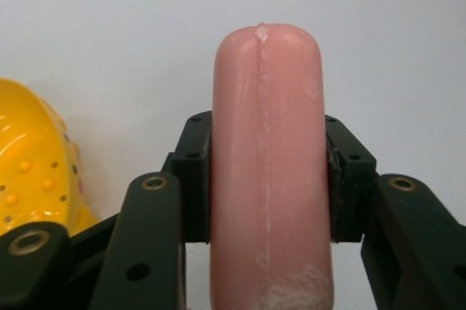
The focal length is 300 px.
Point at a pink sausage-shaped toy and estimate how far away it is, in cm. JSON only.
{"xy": [271, 256], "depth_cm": 7.0}
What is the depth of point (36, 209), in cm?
17.8
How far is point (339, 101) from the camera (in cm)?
25.0
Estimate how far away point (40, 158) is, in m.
0.19
